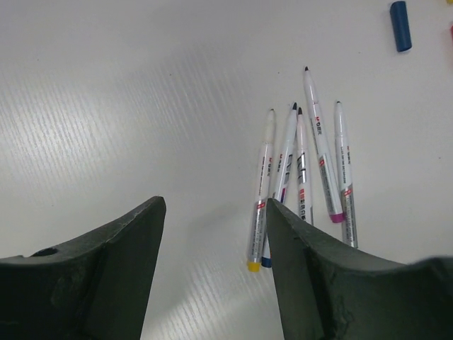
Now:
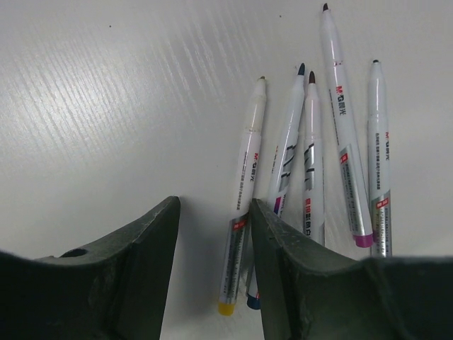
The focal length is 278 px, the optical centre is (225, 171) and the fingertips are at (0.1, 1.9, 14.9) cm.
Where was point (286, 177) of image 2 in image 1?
[288, 174]
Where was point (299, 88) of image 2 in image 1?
[293, 117]
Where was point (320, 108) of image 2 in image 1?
[305, 130]
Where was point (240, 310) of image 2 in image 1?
[262, 268]
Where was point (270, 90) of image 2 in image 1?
[276, 117]
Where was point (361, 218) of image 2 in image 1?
[334, 202]
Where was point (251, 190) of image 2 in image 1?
[267, 182]
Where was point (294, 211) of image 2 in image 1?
[293, 197]
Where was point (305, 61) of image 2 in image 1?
[296, 101]
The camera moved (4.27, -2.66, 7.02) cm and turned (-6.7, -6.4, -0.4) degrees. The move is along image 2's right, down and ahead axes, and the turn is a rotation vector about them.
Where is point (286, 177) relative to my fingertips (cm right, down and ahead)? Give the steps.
Same point in image 1: (288, 174)
Lens distortion: small
Without the rotation = (288, 174) rotated by (6.7, 6.4, 0.4) degrees = (322, 141)
Shift in x = 322 - 286 = 36 px
Pixels from centre = 322 - 225 = 97 px
Depth = (focal length * move right - pixels from centre * move ahead) / shift = (278 * 4.27 - 97 * 7.02) / 36 = (1187.06 - 680.94) / 36 = 506.12 / 36 = 14.1 cm
Right of the camera = (x - centre x) * depth / focal length = (286 - 225) * 14.1 / 278 = 3.1 cm
Down from the camera = (y - centre y) * depth / focal length = (177 - 171) * 14.1 / 278 = 0.3 cm
Offset = (right, down, depth) - fingertips = (3.1, 0.3, 14.1) - (0.1, 1.9, 14.9) = (3.0, -1.6, -0.8) cm
Between the fingers? maybe
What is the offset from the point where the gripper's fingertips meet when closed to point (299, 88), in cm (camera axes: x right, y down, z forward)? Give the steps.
Same point in image 1: (293, 117)
Lens distortion: small
Without the rotation = (293, 117) rotated by (6.7, 6.4, 0.4) degrees = (330, 80)
Shift in x = 330 - 299 = 31 px
Pixels from centre = 330 - 225 = 105 px
Depth = (focal length * move right - pixels from centre * move ahead) / shift = (278 * 4.27 - 105 * 7.02) / 31 = (1187.06 - 737.1) / 31 = 449.96 / 31 = 14.5 cm
Right of the camera = (x - centre x) * depth / focal length = (299 - 225) * 14.5 / 278 = 3.9 cm
Down from the camera = (y - centre y) * depth / focal length = (88 - 171) * 14.5 / 278 = -4.3 cm
Offset = (right, down, depth) - fingertips = (3.9, -4.3, 14.5) - (0.1, 1.9, 14.9) = (3.8, -6.2, -0.4) cm
Between the fingers? no
